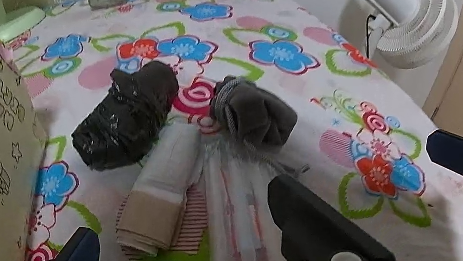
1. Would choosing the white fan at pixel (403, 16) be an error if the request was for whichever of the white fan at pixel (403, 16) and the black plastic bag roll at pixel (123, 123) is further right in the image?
no
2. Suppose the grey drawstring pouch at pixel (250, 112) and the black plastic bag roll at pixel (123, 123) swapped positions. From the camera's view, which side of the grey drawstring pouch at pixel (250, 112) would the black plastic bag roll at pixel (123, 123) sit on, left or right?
right
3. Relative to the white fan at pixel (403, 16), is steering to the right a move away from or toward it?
toward
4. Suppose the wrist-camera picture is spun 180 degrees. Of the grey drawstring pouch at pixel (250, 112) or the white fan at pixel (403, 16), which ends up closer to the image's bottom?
the white fan
